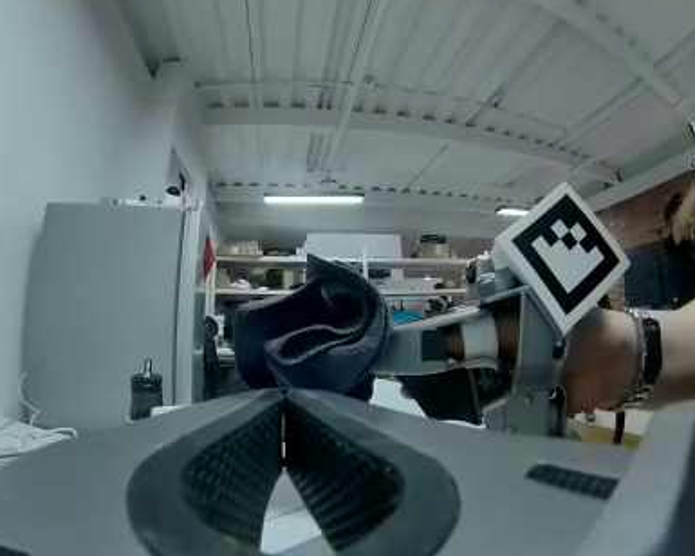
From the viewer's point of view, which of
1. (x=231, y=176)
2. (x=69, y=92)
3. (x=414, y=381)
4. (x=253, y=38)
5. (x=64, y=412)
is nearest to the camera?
(x=414, y=381)

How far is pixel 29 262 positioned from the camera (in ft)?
1.73

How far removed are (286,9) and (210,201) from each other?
2520 millimetres

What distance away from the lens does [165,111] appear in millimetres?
1270

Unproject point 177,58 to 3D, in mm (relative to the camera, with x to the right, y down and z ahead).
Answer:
(-1121, -1582, 1334)

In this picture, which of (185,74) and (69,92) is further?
(185,74)

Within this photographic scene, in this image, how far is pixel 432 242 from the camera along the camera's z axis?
4.00 m

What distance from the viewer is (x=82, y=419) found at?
1.695ft

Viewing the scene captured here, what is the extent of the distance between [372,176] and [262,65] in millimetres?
2102

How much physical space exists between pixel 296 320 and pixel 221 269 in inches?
132.13

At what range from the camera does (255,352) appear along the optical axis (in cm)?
16.1

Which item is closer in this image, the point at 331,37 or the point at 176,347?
the point at 176,347

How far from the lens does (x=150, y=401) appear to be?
1.510 ft

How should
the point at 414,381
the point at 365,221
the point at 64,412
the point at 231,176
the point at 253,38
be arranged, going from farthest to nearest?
the point at 365,221, the point at 231,176, the point at 253,38, the point at 64,412, the point at 414,381

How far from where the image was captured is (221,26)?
119.6 centimetres

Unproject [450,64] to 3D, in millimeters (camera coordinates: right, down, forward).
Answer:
(860, -1572, 1738)

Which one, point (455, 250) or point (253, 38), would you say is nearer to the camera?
point (253, 38)

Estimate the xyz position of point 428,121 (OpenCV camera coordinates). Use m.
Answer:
(0.829, -1.458, 2.410)

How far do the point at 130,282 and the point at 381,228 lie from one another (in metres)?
3.77

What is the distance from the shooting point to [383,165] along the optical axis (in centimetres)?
322.1

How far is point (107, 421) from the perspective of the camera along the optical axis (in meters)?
0.55

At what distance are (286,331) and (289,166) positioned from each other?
3.29 m

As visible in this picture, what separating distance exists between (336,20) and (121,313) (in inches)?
78.58
